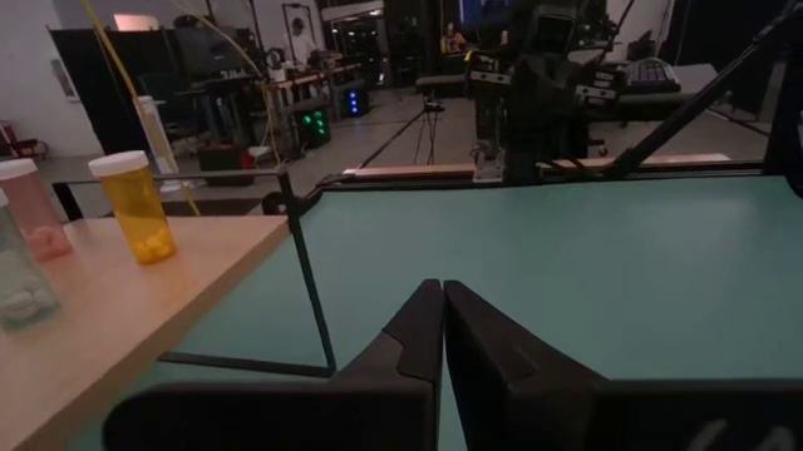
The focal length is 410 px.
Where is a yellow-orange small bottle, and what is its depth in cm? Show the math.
Pixel: (121, 169)
Edge pixels: (113, 154), (165, 257)
Size in pixels = √((165 − 113)² + (257 − 154)²) = 115 px
Real size ≈ 6.3 cm
Distance from the camera = focal length × real size ÷ size in pixels = 410 × 6.3 ÷ 115 = 22.5 cm
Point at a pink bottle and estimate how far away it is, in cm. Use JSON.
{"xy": [38, 223], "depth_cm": 25.3}
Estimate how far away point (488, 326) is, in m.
0.077
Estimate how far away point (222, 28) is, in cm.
453.9
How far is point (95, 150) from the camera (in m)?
5.186
